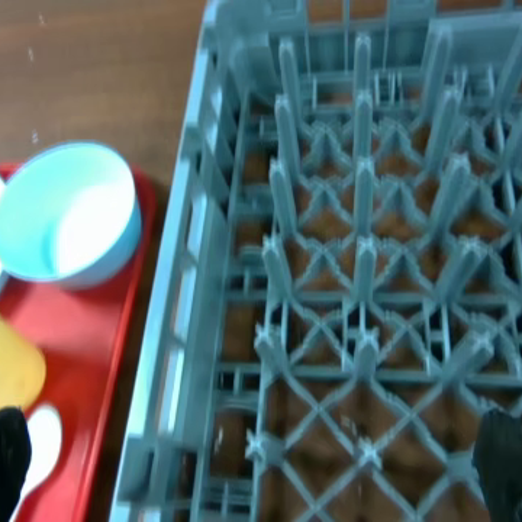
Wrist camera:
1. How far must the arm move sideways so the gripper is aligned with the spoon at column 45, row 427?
Around 14.8 cm to the left.
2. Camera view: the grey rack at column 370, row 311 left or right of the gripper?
Right, no doubt.
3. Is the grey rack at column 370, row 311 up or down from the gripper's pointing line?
It's down in the gripper's frame.
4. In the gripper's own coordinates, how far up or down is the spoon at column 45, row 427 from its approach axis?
It's 17.5 cm down.
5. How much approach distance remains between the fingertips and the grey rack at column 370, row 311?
20.2 cm or so.
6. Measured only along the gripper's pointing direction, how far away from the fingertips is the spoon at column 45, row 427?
I'd say 18.0 cm.
